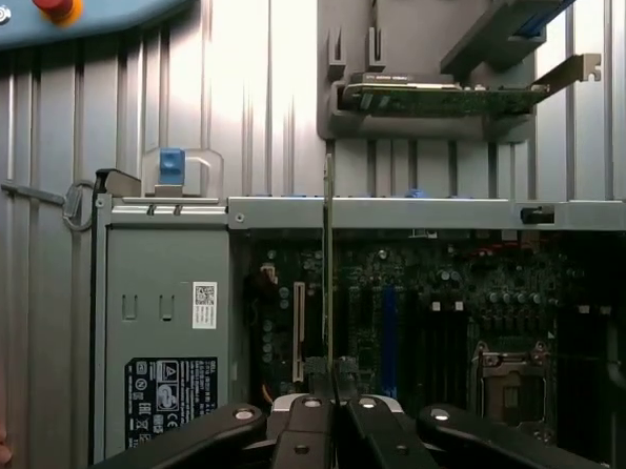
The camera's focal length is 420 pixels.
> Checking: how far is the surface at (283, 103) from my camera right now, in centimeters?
Roughly 39.1 centimeters.
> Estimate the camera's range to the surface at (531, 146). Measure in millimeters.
Roughly 408 millimeters.
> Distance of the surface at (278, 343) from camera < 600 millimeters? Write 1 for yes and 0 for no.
1
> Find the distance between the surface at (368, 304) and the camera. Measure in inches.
Roughly 14.8 inches.
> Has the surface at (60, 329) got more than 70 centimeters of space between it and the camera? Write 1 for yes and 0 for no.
0
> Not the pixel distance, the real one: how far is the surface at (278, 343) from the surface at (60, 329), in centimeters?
Roughly 20.3 centimeters.
